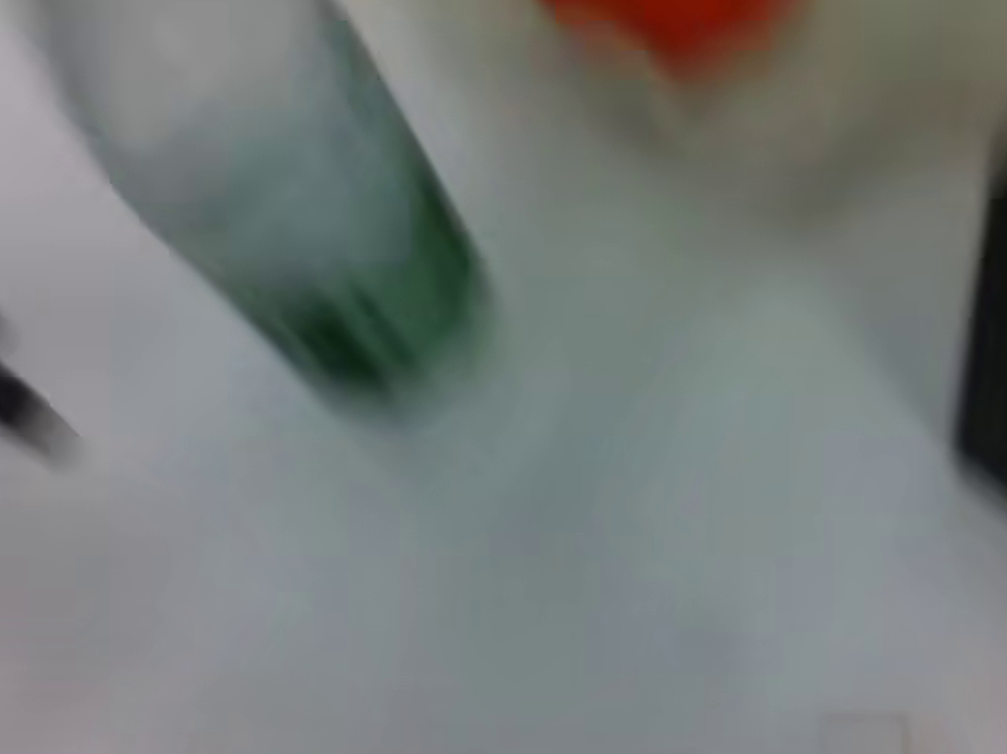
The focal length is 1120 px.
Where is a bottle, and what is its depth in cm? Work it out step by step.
Location: (233, 104)
Edges: (143, 218), (378, 73)
Size in pixels = sqrt((378 - 143)^2 + (218 - 73)^2) = 276 px
Physical size ≈ 5.8 cm
Distance = focal length * physical size / size in pixels = 1120 * 5.8 / 276 = 23.5 cm
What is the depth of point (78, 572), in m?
0.348
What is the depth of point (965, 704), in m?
0.270
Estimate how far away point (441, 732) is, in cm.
29.8
